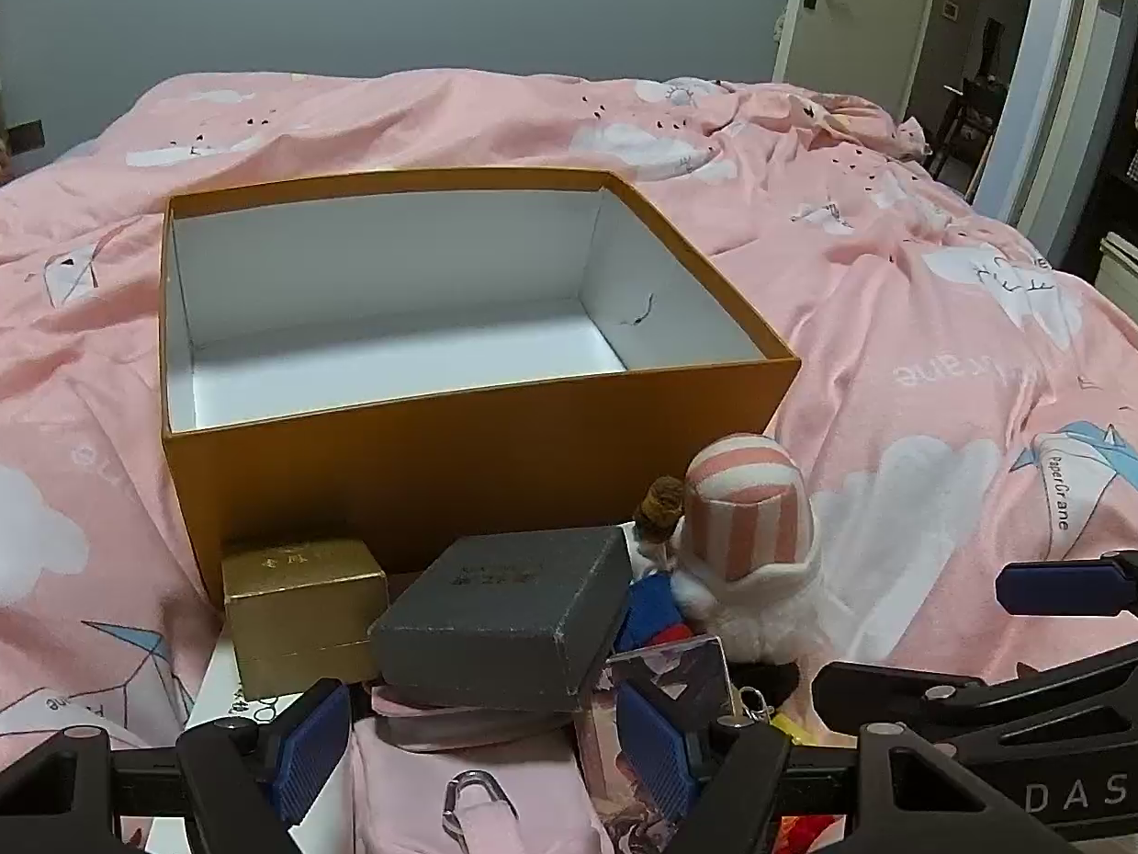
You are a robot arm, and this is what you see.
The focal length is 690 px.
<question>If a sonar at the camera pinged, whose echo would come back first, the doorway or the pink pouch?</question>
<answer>The pink pouch.</answer>
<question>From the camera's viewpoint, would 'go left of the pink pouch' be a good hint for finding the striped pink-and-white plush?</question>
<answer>No.</answer>
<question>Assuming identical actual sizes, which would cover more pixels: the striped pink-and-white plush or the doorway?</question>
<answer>The striped pink-and-white plush.</answer>
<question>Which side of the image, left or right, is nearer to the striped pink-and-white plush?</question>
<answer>Right.</answer>
